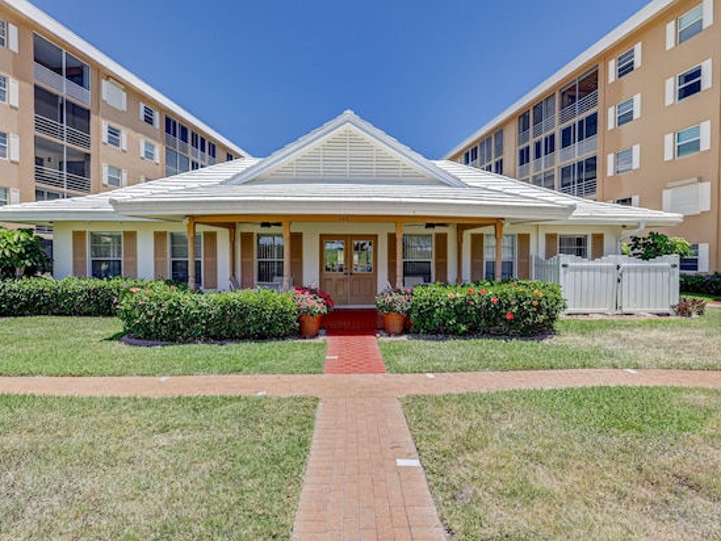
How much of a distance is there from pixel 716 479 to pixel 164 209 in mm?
10708

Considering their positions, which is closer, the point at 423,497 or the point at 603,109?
the point at 423,497

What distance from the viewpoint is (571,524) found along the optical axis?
9.43 feet

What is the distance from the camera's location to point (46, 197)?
22404 millimetres

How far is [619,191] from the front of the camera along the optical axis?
23121 millimetres

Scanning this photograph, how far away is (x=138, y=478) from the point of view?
136 inches

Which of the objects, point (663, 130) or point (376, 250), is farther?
point (663, 130)

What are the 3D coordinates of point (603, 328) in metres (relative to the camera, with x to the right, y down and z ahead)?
(6.06, 1.46, 9.73)

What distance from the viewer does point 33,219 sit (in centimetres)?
1257

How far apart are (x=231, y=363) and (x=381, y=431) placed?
11.5ft

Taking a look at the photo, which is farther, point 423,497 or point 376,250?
point 376,250

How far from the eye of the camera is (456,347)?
791 centimetres

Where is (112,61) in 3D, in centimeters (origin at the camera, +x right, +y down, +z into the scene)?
(-1593, -1345, 2520)

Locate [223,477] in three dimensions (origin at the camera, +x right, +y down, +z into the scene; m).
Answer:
(-1.20, 1.81, 3.46)

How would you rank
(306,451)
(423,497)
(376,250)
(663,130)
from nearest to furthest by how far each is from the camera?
1. (423,497)
2. (306,451)
3. (376,250)
4. (663,130)

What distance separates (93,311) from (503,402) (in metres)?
11.8

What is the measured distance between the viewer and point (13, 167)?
65.4 ft

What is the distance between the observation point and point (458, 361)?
6.97 metres

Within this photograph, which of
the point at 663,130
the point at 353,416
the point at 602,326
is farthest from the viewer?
the point at 663,130

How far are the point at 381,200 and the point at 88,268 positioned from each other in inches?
422

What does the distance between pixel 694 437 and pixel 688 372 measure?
3.12 metres

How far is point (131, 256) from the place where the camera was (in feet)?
44.3

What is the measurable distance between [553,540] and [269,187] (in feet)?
33.9
